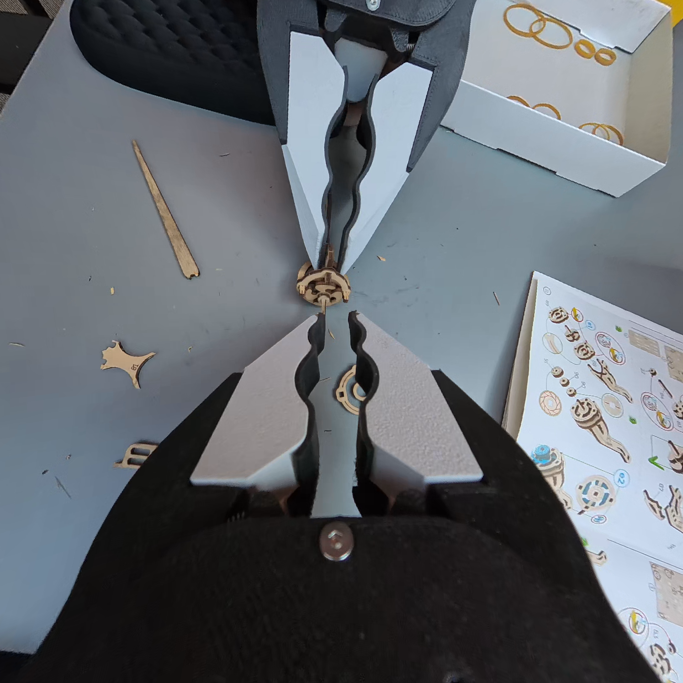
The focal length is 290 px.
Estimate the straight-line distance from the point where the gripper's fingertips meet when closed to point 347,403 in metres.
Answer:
0.05

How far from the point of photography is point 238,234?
0.613ft

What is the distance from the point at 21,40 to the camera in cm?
31.0

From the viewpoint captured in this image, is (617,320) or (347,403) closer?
(347,403)

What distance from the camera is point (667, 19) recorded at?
25.3 cm

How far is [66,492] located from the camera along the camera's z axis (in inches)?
5.62

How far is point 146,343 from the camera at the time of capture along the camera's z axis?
16.4 centimetres

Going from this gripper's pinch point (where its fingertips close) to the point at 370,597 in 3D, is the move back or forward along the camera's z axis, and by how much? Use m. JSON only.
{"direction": "back", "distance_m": 0.109}

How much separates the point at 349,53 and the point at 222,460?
18.7 cm

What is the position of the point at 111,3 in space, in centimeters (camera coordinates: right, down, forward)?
(-15.3, -22.5, 19.0)

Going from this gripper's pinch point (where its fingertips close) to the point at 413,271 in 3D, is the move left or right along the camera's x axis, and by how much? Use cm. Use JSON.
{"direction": "right", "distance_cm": 5.1}

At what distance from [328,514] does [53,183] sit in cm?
25.8

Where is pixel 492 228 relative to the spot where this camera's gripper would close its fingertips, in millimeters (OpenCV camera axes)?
(115, -72, 62)

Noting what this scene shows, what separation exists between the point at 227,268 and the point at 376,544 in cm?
17.3

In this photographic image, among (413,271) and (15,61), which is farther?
(15,61)

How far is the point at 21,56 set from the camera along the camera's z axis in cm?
30.6

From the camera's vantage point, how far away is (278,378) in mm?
93

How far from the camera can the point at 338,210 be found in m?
0.20

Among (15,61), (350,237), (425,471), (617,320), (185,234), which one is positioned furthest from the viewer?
(15,61)

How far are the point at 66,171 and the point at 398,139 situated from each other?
20.5 cm

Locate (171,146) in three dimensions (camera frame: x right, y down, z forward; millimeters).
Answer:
(-115, -132, 194)

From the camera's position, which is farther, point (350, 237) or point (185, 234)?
point (185, 234)

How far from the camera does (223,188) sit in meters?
0.19

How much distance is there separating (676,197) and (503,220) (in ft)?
0.57

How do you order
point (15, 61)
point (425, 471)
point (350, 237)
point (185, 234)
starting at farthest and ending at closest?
1. point (15, 61)
2. point (185, 234)
3. point (350, 237)
4. point (425, 471)

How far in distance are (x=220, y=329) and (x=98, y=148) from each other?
0.479ft

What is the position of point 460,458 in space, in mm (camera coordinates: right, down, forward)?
(28, 28, 68)
